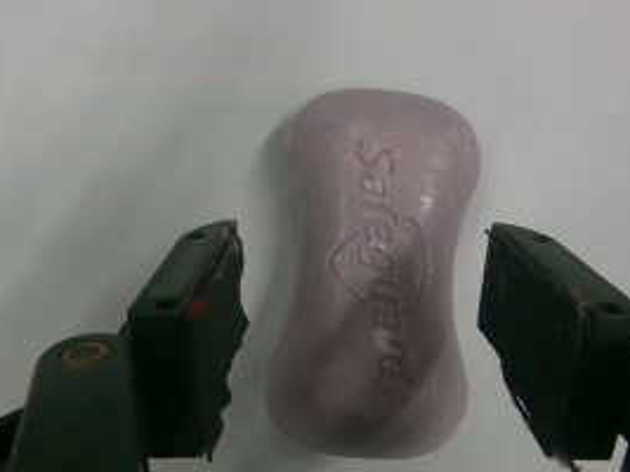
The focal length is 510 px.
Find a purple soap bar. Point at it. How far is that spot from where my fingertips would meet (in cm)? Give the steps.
Where the fingertips would meet: pixel (360, 279), depth ≈ 11.4 cm
Purple soap bar: pixel (366, 371), depth ≈ 11.6 cm
Ahead = object depth − fingertip depth = 11.6 − 11.4 = 0.2 cm
Right of the fingertips ≈ 0.2 cm
Down from the fingertips ≈ 2.1 cm
Total distance = √(ahead² + right² + down²) = √(0.2² + 0.2² + 2.1²) = 2.1 cm
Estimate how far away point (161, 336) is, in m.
0.071
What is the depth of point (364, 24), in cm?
15.8
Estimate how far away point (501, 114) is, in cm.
15.7
